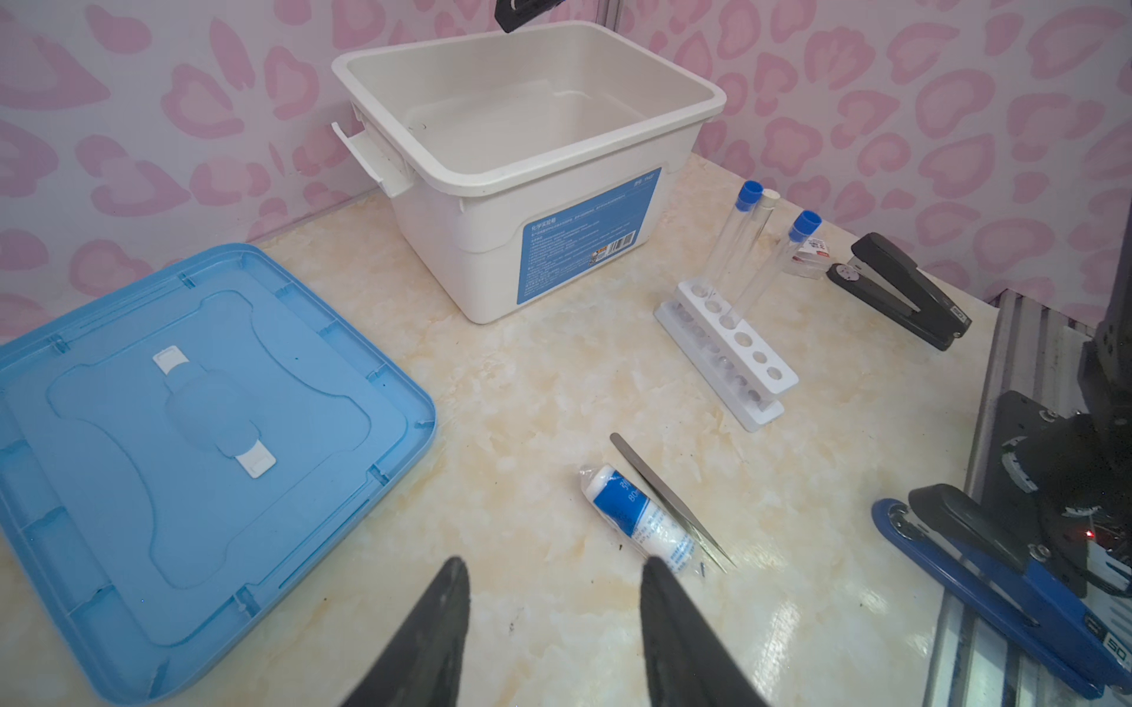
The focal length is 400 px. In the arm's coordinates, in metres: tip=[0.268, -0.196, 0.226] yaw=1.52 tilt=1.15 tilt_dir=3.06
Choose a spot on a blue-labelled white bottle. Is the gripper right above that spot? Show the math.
Blue-labelled white bottle: pixel (631, 511)
Going straight down, the gripper lands at: (518, 656)
Error right in the image ≈ 0.079 m
Error up in the image ≈ 0.080 m
Image right, in the arm's axes = (cos(yaw), sin(yaw)) = (cos(1.52), sin(1.52)) = (0.051, 0.999)
Image up, in the arm's axes = (-sin(yaw), cos(yaw)) = (-0.999, 0.051)
Move = error right × image right + error up × image up = 0.079 × (0.051, 0.999) + 0.080 × (-0.999, 0.051) = (-0.076, 0.083) m
Goal = tip + move = (0.268, -0.196) + (-0.076, 0.083) = (0.192, -0.113) m
Length of the move = √((-0.076)² + 0.083²) = 0.113 m
Lined up (within 0.02 m)? 0.113 ≥ 0.02, so no
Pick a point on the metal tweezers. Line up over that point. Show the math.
Metal tweezers: pixel (670, 499)
Going straight down, the gripper lands at: (518, 656)
Error right in the image ≈ 0.120 m
Error up in the image ≈ 0.098 m
Image right, in the arm's axes = (cos(yaw), sin(yaw)) = (cos(1.52), sin(1.52)) = (0.051, 0.999)
Image up, in the arm's axes = (-sin(yaw), cos(yaw)) = (-0.999, 0.051)
Move = error right × image right + error up × image up = 0.120 × (0.051, 0.999) + 0.098 × (-0.999, 0.051) = (-0.092, 0.125) m
Goal = tip + move = (0.268, -0.196) + (-0.092, 0.125) = (0.176, -0.071) m
Length of the move = √((-0.092)² + 0.125²) = 0.155 m
Lined up before the move (within 0.02 m)? 0.155 ≥ 0.02, so no
